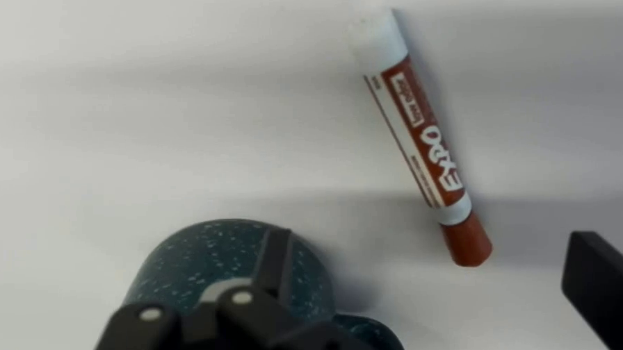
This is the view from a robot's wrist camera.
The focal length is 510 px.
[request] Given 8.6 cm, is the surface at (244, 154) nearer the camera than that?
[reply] No
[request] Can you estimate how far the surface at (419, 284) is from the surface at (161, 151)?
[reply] Approximately 13.4 cm.
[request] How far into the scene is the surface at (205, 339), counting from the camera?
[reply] Depth: 11.1 cm.
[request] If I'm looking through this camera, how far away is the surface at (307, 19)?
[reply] I'd estimate 18.4 cm.
